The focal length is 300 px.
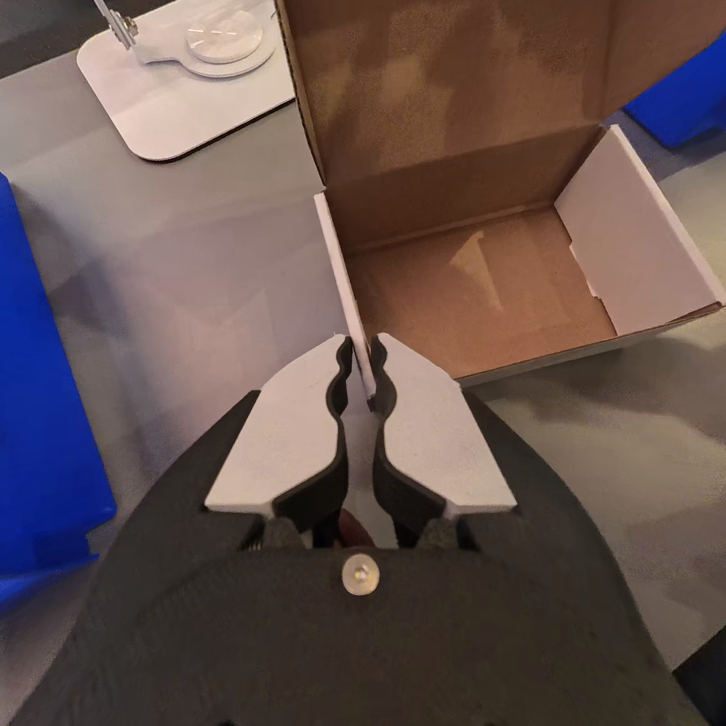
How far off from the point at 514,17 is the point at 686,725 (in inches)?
8.36

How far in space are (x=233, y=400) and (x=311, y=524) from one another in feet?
0.402

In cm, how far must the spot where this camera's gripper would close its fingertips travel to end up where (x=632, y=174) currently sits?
15.5

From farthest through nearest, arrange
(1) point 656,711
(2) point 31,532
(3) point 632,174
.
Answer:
(3) point 632,174, (2) point 31,532, (1) point 656,711

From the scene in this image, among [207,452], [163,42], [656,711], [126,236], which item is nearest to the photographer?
[656,711]

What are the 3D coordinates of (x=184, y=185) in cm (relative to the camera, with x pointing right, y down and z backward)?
(-13.0, -12.9, -22.2)

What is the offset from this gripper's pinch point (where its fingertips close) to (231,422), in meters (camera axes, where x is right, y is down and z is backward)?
(-0.036, 0.027, 0.060)

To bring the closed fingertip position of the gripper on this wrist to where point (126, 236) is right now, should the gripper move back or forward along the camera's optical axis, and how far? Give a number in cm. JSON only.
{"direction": "forward", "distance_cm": 6.8}

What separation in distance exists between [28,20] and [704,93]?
0.548m

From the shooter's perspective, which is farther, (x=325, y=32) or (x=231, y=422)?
(x=325, y=32)

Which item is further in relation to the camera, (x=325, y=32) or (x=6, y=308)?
(x=6, y=308)

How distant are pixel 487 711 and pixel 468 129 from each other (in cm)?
19.5

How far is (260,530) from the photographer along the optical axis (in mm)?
60

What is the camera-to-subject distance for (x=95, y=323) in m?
0.193

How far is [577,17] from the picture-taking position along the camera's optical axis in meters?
0.130

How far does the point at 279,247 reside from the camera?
0.206m

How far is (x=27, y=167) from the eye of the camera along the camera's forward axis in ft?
0.758

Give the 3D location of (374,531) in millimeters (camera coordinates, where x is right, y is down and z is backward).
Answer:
(6, 86, -156)

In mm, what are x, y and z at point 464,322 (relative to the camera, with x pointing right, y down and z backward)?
(61, -25, -184)

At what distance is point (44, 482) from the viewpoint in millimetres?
129

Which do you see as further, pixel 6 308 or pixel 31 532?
pixel 6 308

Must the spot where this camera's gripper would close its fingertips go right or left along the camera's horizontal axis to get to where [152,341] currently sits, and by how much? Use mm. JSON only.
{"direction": "left", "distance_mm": 130}

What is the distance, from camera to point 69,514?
0.435ft

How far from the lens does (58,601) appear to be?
15.1 centimetres

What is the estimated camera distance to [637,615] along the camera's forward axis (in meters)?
0.048

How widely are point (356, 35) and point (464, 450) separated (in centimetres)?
16.4

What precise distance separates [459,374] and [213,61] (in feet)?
1.029
